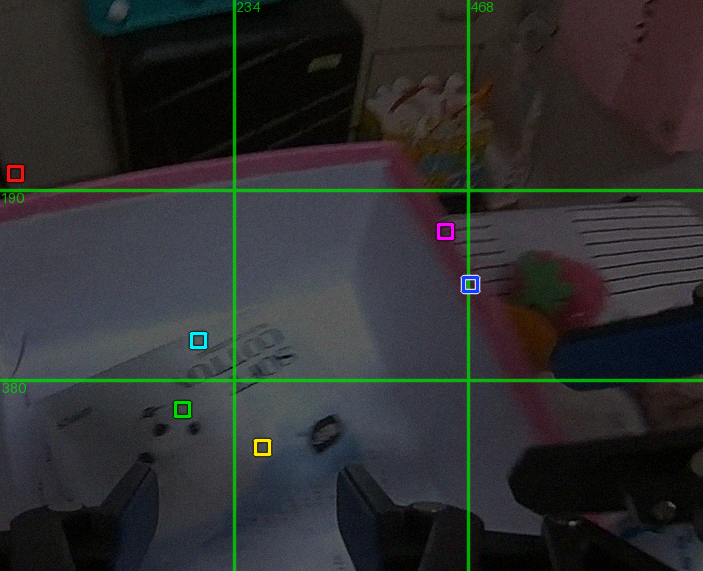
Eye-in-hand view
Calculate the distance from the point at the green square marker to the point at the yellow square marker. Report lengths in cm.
approx. 3.8 cm

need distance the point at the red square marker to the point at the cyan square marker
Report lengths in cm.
approx. 88.0 cm

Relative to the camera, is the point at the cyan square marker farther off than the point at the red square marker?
nope

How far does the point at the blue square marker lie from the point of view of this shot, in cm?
approx. 23.9 cm

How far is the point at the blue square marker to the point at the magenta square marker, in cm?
approx. 2.5 cm

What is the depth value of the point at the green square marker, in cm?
approx. 25.8 cm

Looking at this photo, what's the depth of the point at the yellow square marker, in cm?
approx. 26.0 cm

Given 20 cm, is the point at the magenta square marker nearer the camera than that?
nope

